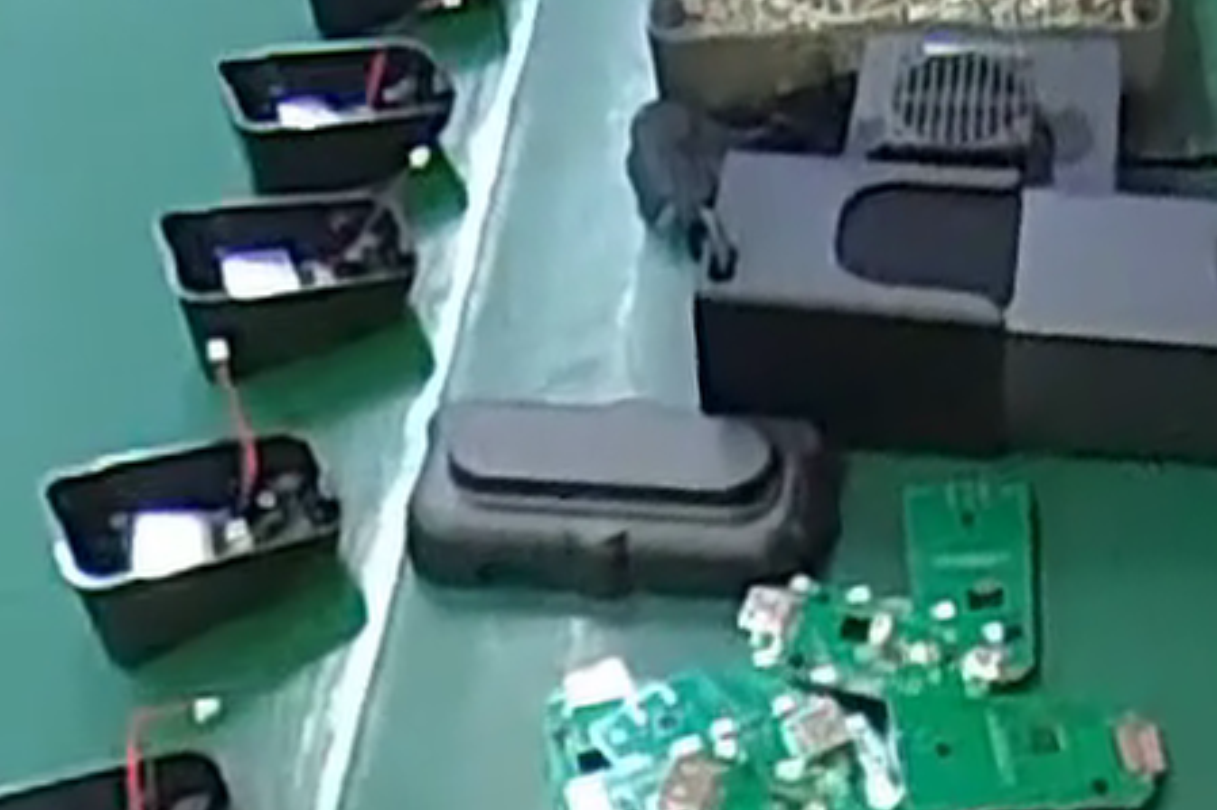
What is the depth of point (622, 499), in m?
0.547
